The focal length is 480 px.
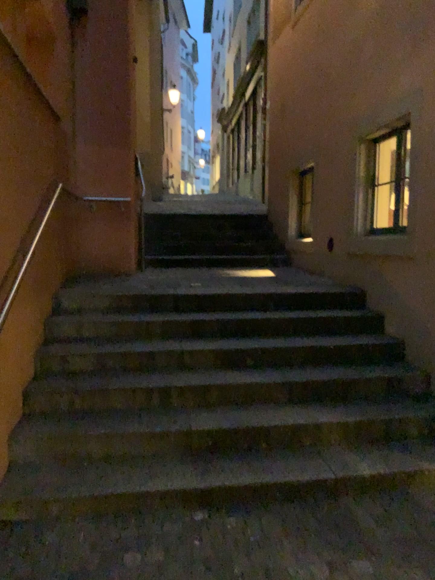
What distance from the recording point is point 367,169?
4523 millimetres

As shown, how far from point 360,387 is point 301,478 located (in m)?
1.01

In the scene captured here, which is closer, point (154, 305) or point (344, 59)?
point (154, 305)

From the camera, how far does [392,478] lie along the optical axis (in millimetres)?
2734

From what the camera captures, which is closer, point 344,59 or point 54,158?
point 54,158

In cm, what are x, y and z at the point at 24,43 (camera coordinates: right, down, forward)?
(-156, -196, 394)

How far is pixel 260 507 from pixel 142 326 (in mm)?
1721

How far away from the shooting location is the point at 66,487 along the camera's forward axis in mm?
2484

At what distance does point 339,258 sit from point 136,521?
337 cm

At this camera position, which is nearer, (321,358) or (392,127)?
(321,358)

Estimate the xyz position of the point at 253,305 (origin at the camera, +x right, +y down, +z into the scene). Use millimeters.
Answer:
(327, 196, 4262)

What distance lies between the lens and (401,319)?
12.6 feet

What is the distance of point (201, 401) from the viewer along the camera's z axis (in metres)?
3.21

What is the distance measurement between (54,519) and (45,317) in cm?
173

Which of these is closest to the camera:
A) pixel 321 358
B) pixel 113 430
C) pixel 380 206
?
pixel 113 430

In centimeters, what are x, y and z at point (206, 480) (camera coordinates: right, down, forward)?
(-6, 104, 256)

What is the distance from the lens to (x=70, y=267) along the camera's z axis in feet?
15.3

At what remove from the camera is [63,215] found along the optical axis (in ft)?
14.0

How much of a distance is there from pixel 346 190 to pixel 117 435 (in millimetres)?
3347

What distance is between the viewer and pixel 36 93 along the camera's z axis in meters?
3.43

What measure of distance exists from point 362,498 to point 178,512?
39.3 inches

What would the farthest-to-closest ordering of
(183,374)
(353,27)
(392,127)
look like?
(353,27)
(392,127)
(183,374)

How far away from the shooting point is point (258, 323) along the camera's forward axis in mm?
3949
